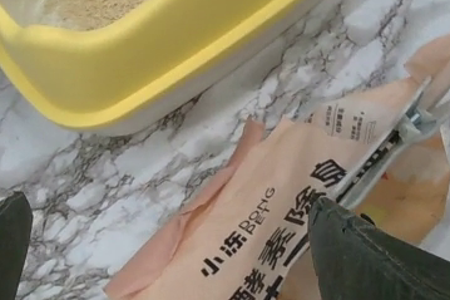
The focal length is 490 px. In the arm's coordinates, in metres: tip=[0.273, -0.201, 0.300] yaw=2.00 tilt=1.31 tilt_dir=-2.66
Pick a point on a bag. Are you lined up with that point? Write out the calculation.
Bag: pixel (217, 295)
Where the gripper would land, going straight down: (230, 281)
Error right in the picture ≈ -0.008 m
Error up in the picture ≈ -0.007 m
Picture right, in the arm's axes = (cos(yaw), sin(yaw)) = (cos(2.00), sin(2.00)) = (-0.416, 0.909)
Picture up, in the arm's axes = (-sin(yaw), cos(yaw)) = (-0.909, -0.416)
Move = error right × picture right + error up × picture up = -0.008 × (-0.416, 0.909) + (-0.007) × (-0.909, -0.416) = (0.010, -0.004) m
Target = tip + move = (0.273, -0.201) + (0.010, -0.004) = (0.283, -0.205) m
Distance to move = √(0.010² + (-0.004)²) = 0.011 m
Lined up (within 0.02 m)? 0.011 < 0.02, so yes
